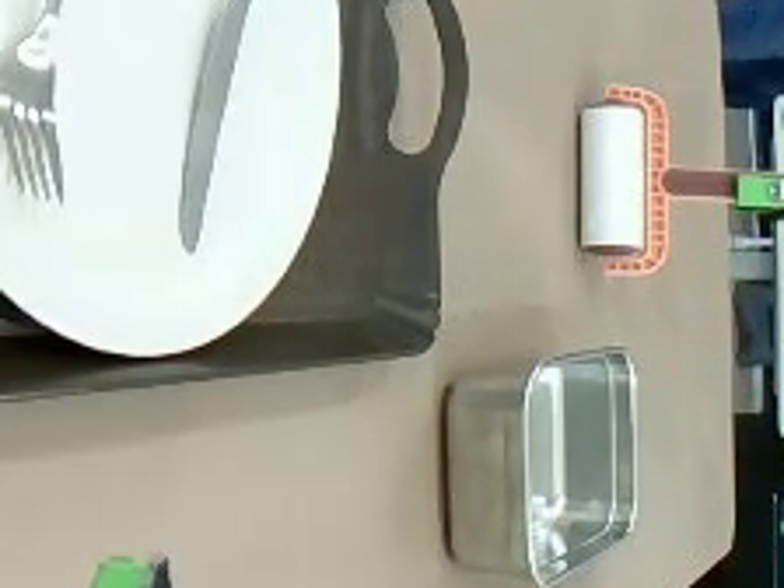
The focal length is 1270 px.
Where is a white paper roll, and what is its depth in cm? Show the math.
Position in the image: (614, 141)
Edge pixels: (614, 103), (614, 253)
Size in pixels = 253 − 103 = 150 px
Actual size ≈ 10.6 cm
Depth = focal length × actual size / size in pixels = 1270 × 10.6 / 150 = 89.7 cm
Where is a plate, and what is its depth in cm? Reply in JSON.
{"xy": [92, 264], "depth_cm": 42.4}
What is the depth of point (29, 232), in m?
0.393
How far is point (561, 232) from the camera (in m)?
0.870
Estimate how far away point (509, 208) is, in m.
0.788
